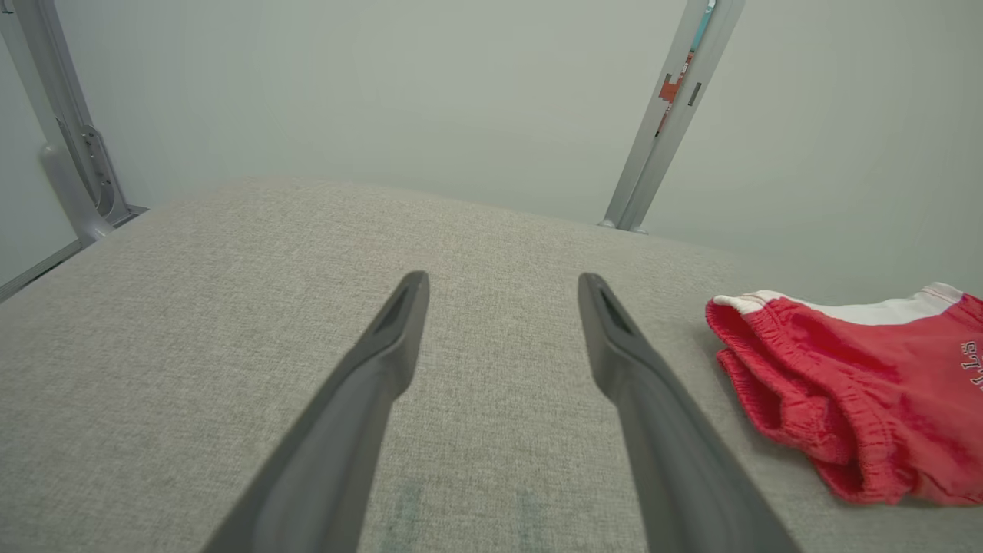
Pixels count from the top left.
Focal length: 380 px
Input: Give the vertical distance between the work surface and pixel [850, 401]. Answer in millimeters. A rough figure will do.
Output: 39
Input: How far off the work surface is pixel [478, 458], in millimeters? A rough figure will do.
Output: 0
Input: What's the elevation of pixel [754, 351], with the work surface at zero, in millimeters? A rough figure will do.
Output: 24
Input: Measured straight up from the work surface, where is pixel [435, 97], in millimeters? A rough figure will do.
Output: 22
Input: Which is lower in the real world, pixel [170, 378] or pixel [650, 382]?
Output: pixel [170, 378]
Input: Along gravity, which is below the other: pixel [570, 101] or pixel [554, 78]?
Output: pixel [570, 101]
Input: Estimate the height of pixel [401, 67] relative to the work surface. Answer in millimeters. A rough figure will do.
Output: 59
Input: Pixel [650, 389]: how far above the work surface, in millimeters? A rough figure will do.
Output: 114
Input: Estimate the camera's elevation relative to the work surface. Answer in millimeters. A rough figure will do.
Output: 171
